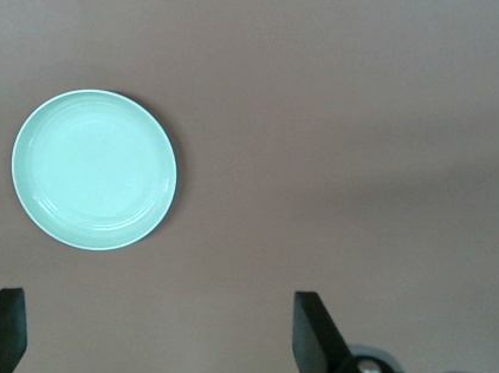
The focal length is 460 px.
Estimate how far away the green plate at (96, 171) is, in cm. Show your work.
Actual span ≈ 19.9 cm
Edges: (12, 169), (176, 169)
Apparent span = 176 − 12 = 164 px
Distance from the camera = focal length × actual span ÷ apparent span = 460 × 19.9 ÷ 164 = 55.8 cm
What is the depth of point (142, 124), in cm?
54.6
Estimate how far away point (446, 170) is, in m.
0.554
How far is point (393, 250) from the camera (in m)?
0.575
